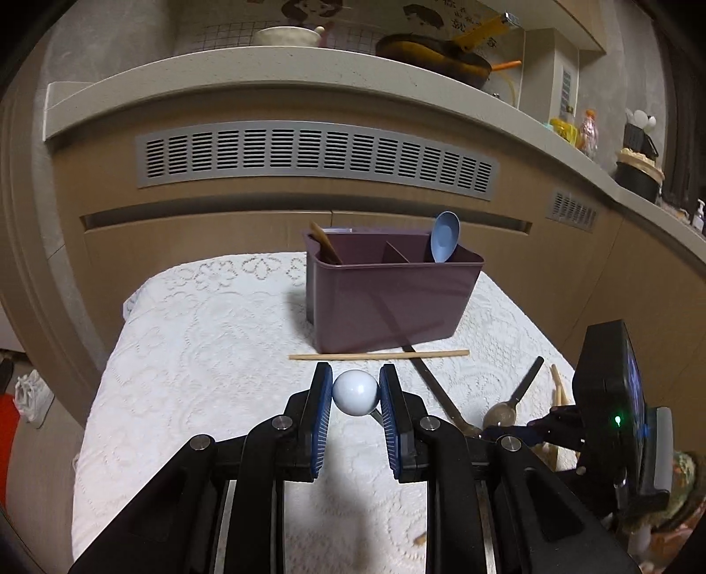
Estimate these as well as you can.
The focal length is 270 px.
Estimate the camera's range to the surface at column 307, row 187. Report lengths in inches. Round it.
Its depth is about 14 inches.

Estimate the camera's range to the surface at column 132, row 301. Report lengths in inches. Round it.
Its depth is about 14 inches.

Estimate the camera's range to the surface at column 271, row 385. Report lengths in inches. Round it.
Its depth is about 9 inches.

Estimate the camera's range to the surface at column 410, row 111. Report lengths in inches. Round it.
Its depth is about 13 inches.

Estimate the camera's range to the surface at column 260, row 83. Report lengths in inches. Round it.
Its depth is about 10 inches.

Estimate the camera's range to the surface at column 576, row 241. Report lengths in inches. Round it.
Its depth is about 22 inches.

